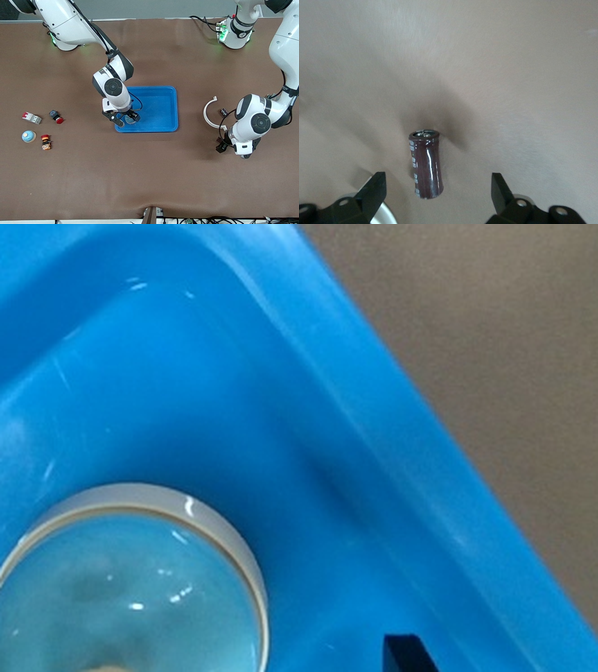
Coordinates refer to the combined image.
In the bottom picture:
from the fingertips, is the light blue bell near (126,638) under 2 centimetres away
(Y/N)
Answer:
N
